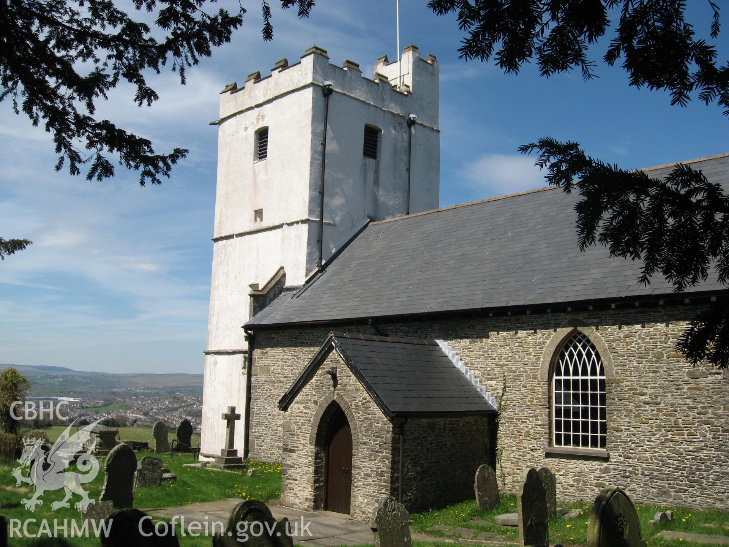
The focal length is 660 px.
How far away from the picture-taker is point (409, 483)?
13.9 metres

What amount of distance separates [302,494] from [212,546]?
5.89 metres

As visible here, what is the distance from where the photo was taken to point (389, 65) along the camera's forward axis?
2911cm

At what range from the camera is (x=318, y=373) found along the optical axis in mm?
15500

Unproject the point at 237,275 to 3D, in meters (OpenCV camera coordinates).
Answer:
(-5.07, 0.08, 26.31)

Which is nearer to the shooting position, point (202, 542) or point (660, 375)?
point (202, 542)

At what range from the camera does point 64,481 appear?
46.6 ft

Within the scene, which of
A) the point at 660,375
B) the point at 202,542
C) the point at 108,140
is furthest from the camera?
the point at 660,375

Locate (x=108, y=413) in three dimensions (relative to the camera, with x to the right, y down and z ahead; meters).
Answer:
(-19.50, 10.67, 50.09)

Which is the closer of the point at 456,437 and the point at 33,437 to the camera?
the point at 456,437

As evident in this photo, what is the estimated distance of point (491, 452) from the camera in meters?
16.1

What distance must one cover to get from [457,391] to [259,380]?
29.1 ft

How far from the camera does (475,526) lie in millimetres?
12938

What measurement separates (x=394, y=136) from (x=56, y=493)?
738 inches

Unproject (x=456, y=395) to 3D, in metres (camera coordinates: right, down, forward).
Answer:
(2.20, 2.91, 15.68)

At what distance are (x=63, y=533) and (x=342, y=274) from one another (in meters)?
13.7

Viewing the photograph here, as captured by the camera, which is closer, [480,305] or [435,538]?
[435,538]

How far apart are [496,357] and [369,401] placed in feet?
12.9

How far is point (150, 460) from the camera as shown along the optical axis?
16.3 metres

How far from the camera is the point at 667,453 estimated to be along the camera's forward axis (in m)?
13.5

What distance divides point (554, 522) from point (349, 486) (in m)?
4.54

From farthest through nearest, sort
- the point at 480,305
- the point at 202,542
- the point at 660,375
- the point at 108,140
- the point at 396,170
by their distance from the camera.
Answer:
the point at 396,170, the point at 480,305, the point at 660,375, the point at 202,542, the point at 108,140

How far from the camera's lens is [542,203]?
65.2ft
